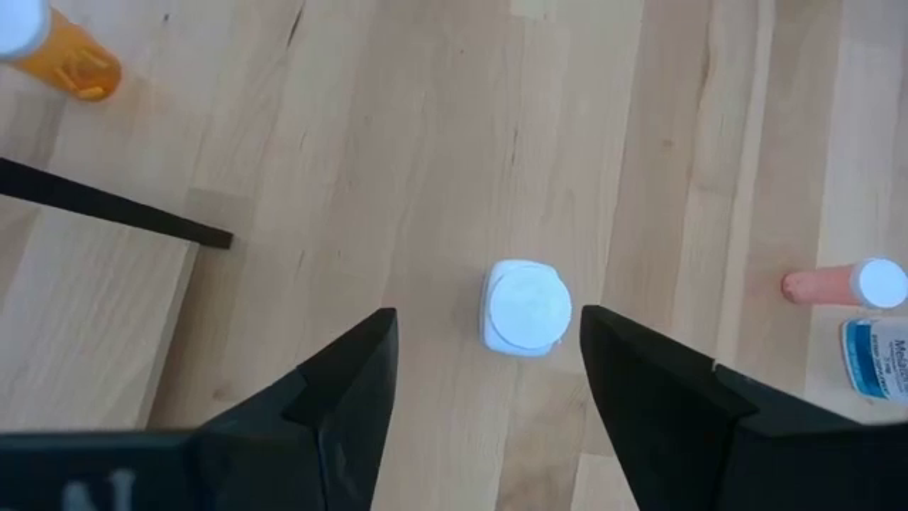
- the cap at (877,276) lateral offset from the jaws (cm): right: 21.7
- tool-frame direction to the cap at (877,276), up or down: down
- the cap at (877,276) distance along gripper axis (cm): 13.1
